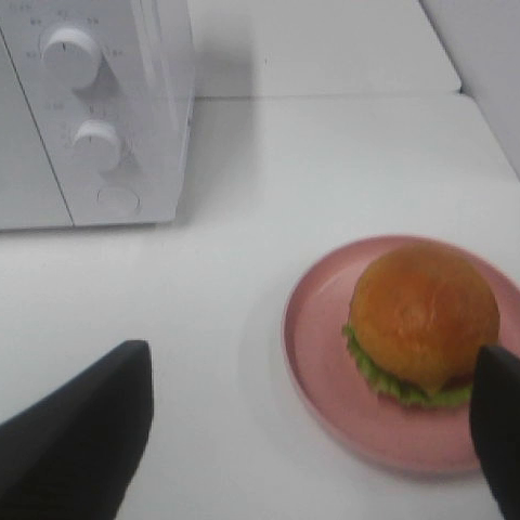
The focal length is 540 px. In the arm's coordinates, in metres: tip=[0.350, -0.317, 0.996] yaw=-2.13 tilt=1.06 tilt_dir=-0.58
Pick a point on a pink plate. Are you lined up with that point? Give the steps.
Pink plate: pixel (316, 326)
Going straight down, the gripper lands: below the picture
Error right in the picture ≈ 0.018 m
Error up in the picture ≈ 0.168 m
Picture right, in the arm's axes = (cos(yaw), sin(yaw)) = (cos(-2.13), sin(-2.13)) = (-0.531, -0.848)
Picture up, in the arm's axes = (-sin(yaw), cos(yaw)) = (0.848, -0.531)
Move = error right · picture right + error up · picture up = 0.018 · (-0.531, -0.848) + 0.168 · (0.848, -0.531) = (0.133, -0.104) m
Target = tip + move = (0.350, -0.317) + (0.133, -0.104) = (0.483, -0.421) m
Length of the move = √(0.133² + (-0.104)²) = 0.169 m
Lined up (within 0.02 m)? 0.169 ≥ 0.02, so no
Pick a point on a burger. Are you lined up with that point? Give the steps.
Burger: pixel (425, 319)
Going straight down, the gripper lands: below the picture
Error right in the picture ≈ 0.076 m
Error up in the picture ≈ 0.118 m
Picture right, in the arm's axes = (cos(yaw), sin(yaw)) = (cos(-2.13), sin(-2.13)) = (-0.531, -0.848)
Picture up, in the arm's axes = (-sin(yaw), cos(yaw)) = (0.848, -0.531)
Move = error right · picture right + error up · picture up = 0.076 · (-0.531, -0.848) + 0.118 · (0.848, -0.531) = (0.060, -0.127) m
Target = tip + move = (0.350, -0.317) + (0.060, -0.127) = (0.410, -0.444) m
Length of the move = √(0.060² + (-0.127)²) = 0.140 m
Lined up (within 0.02 m)? 0.140 ≥ 0.02, so no
